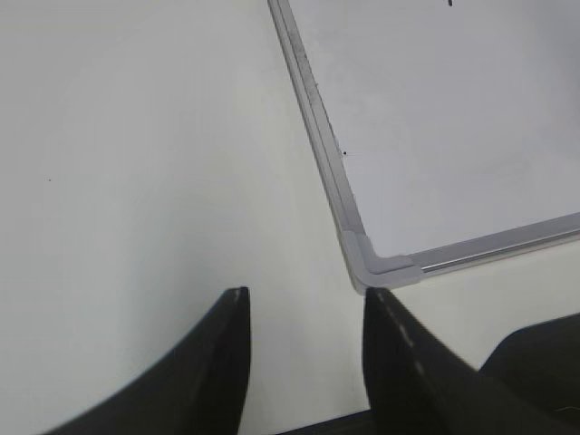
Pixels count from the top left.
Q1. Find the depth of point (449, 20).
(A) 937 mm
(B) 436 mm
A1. B

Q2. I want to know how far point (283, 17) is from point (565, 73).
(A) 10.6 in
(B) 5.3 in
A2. A

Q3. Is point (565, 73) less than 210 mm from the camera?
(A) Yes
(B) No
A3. B

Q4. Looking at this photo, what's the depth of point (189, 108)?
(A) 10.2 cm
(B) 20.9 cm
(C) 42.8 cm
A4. C

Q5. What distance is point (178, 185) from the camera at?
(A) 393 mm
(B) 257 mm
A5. A

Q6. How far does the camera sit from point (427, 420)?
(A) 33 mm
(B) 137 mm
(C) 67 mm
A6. C

